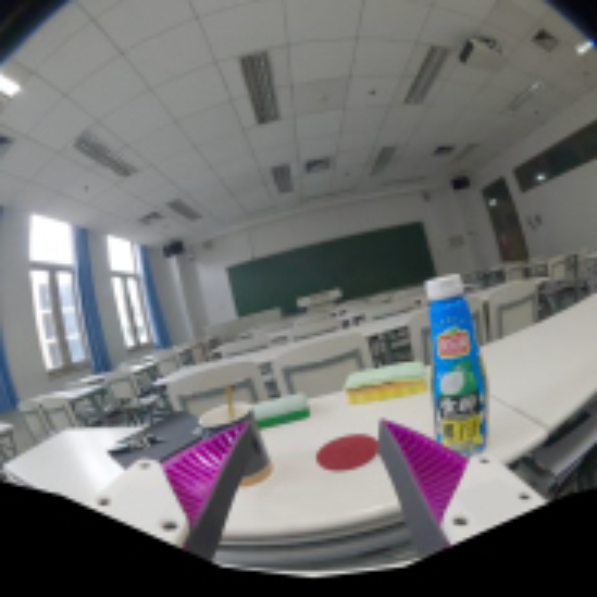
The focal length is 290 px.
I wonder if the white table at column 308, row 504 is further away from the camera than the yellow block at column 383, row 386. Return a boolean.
False
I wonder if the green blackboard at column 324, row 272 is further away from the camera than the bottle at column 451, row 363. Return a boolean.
True
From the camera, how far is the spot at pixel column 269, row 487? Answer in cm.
29.5cm
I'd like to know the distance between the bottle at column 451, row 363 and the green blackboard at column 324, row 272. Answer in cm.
579.8cm
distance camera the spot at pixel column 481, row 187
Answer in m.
5.189m
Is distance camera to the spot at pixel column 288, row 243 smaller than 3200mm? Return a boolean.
False
